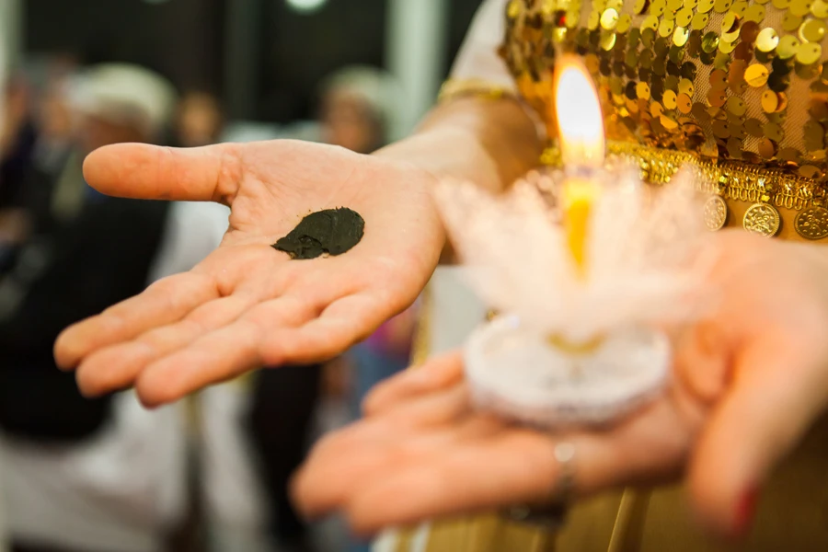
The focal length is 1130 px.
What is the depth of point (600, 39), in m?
0.90
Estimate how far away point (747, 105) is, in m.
0.82
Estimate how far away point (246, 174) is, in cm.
93.6
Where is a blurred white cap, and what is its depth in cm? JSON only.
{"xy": [125, 96], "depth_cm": 203.4}
